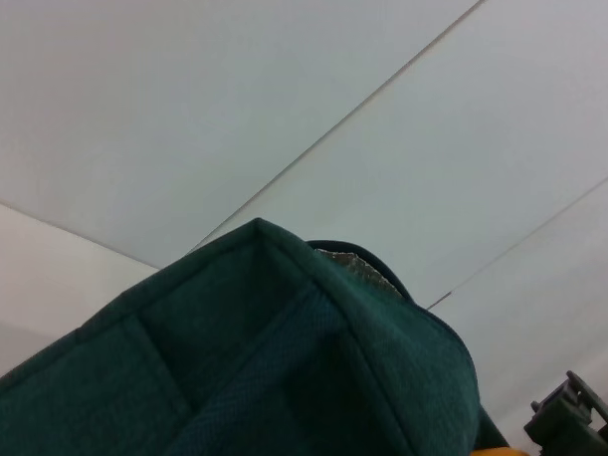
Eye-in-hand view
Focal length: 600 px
From this vantage point, how far off is point (125, 115), in inches? Leave out the unit. 15.4
Which of point (409, 260) or point (312, 171) is the shorter distance from the camera? point (312, 171)
Tell me the distance between the camera and point (516, 272). Use inches. Leave out the unit. 31.1
Is it more than 20 in from the camera to point (504, 237)? Yes.
How far would I have to move to get from point (296, 32) to point (380, 188) in a straight line, in inches? Leave out the unit. 7.6
Is point (296, 32) more in the foreground than point (380, 188)? Yes.
What is the true 3D distance from point (516, 272) to point (409, 260), in inches? Leave out the unit. 8.0
I'd like to know the distance between point (312, 171) and point (504, 237). Use inches. Leave out the unit. 12.2
